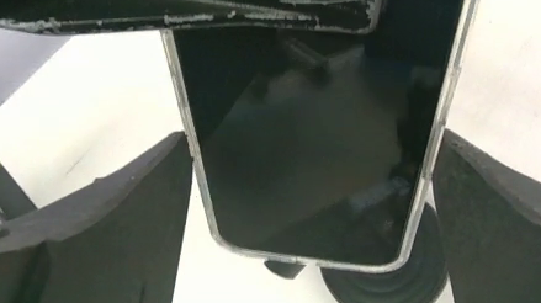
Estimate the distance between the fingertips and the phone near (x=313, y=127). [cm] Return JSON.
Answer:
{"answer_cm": 1.4}
